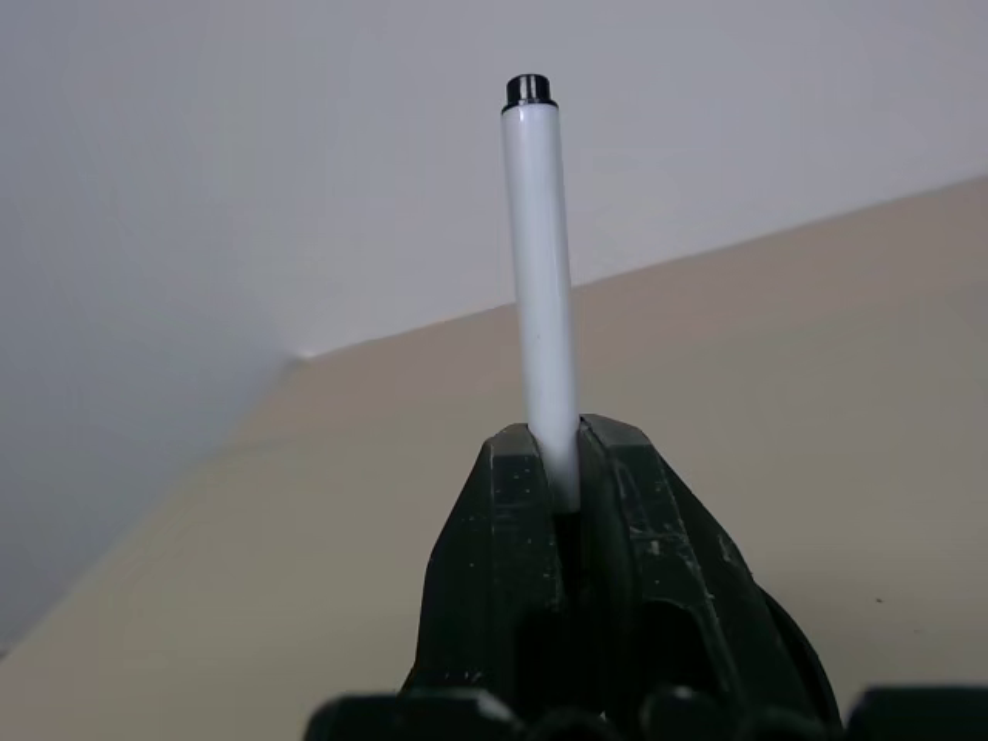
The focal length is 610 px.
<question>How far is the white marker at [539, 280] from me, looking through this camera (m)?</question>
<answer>0.089 m</answer>
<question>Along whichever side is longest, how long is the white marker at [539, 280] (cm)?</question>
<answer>6.2 cm</answer>
